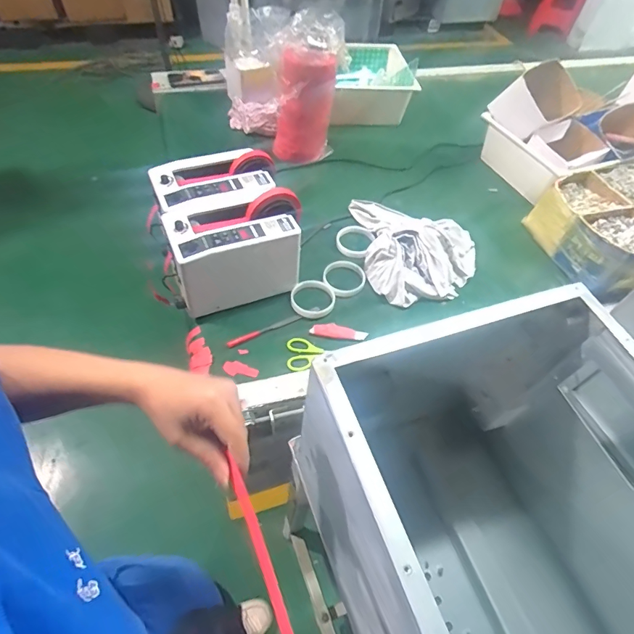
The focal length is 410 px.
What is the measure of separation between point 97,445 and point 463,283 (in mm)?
1226

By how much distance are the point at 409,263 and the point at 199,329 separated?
415mm

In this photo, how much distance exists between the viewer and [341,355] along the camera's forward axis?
36.6 cm

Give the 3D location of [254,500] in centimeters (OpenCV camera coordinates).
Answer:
(-18.7, 55.2, 124.5)

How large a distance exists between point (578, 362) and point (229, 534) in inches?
48.30

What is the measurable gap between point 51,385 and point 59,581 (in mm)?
161

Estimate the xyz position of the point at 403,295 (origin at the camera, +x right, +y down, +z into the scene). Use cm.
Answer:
(16.5, -4.1, 78.6)

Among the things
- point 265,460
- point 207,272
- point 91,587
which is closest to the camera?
point 91,587

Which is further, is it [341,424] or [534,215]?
[534,215]

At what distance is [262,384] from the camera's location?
2.200 ft

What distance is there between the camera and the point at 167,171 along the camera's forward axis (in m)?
0.77

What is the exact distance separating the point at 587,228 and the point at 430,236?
0.31 meters

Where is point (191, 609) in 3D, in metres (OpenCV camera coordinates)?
(-0.127, 0.297, 0.420)

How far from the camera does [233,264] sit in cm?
67.4

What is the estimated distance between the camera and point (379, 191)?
40.32 inches

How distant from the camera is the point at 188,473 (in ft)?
4.46

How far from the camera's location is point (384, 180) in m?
1.05

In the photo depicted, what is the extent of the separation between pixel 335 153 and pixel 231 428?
943 mm

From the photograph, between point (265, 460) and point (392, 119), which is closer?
point (265, 460)

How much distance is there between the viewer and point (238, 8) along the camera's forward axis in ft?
3.71

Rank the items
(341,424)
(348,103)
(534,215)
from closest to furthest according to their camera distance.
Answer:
1. (341,424)
2. (534,215)
3. (348,103)

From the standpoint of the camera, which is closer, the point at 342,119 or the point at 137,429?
the point at 342,119

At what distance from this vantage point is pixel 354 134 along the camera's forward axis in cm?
117.3
